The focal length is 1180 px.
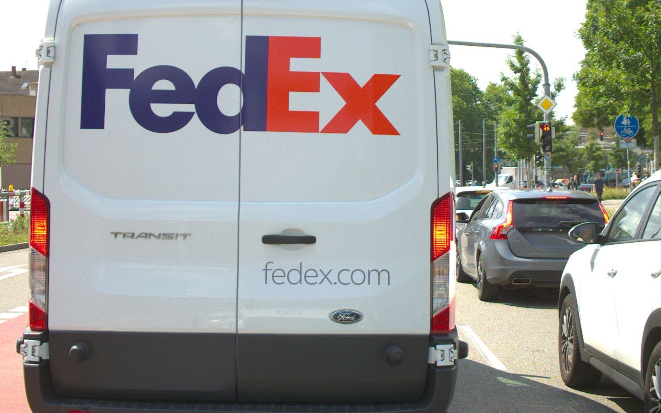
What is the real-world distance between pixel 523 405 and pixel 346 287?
3472 millimetres

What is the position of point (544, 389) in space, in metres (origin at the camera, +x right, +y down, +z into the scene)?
(1.62, 1.40, 8.84)

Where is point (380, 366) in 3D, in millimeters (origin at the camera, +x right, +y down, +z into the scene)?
(226, 708, 5117)

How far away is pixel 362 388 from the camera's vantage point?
5120 millimetres

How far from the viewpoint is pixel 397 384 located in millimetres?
5128

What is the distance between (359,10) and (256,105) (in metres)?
0.63

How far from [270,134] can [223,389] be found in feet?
3.69

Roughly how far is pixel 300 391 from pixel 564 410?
356cm

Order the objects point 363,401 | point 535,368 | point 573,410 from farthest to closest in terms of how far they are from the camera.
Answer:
point 535,368 > point 573,410 > point 363,401

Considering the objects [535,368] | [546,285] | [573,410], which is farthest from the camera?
[546,285]

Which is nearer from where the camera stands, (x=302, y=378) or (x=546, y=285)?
(x=302, y=378)

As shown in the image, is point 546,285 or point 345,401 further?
point 546,285

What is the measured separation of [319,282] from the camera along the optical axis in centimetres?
514

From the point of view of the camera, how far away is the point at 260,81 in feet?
16.9

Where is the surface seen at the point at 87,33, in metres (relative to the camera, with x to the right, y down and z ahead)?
(-1.07, -0.75, 5.26)

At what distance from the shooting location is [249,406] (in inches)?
200

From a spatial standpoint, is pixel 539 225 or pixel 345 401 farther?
pixel 539 225

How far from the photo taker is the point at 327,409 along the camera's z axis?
5092 millimetres

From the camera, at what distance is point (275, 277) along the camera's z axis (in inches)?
202

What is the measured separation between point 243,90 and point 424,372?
1457 mm

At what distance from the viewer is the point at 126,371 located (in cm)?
510

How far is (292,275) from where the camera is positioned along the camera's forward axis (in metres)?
5.17

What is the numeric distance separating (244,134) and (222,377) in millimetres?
1056
